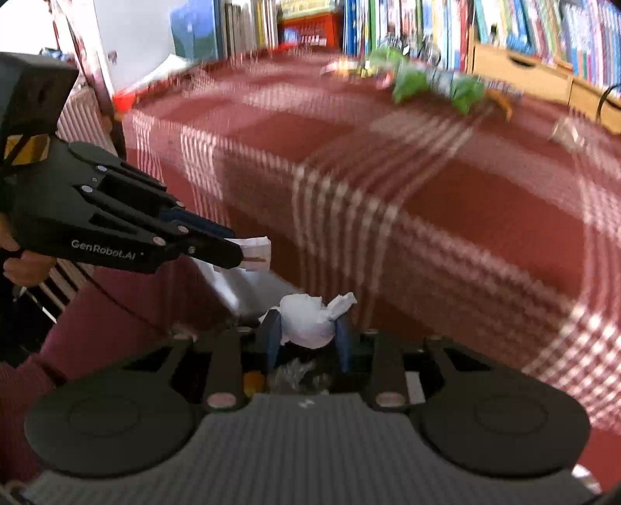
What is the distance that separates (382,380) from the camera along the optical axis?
0.210 ft

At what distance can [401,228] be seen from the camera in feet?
0.537

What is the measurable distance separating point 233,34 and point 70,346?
31.96 inches

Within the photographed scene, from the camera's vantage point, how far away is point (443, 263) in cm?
15.1

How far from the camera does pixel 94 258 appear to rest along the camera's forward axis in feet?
0.370

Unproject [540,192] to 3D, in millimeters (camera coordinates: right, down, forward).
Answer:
(174, -42, 161)

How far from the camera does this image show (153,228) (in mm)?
145

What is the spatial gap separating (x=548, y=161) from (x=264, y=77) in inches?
18.75

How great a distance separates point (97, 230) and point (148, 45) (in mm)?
857

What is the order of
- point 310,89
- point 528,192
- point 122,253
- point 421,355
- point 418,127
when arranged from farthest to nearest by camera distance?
point 310,89
point 418,127
point 528,192
point 122,253
point 421,355

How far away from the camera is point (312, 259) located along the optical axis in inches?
10.01

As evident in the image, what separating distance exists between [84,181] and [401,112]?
0.980 ft

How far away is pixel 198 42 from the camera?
600 millimetres

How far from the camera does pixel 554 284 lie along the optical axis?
11.1cm

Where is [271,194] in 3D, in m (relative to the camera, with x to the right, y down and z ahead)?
(-0.031, -0.046, 0.245)

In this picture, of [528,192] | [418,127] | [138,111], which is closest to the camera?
[528,192]

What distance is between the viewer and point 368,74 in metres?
0.391

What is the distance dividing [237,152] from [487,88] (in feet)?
1.074

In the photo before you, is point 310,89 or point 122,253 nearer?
point 122,253

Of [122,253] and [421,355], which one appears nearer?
[421,355]

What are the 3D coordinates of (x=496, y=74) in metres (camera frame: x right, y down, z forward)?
(0.428, -0.394, 0.463)

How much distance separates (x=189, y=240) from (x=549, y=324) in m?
0.216

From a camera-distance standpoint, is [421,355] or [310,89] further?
[310,89]
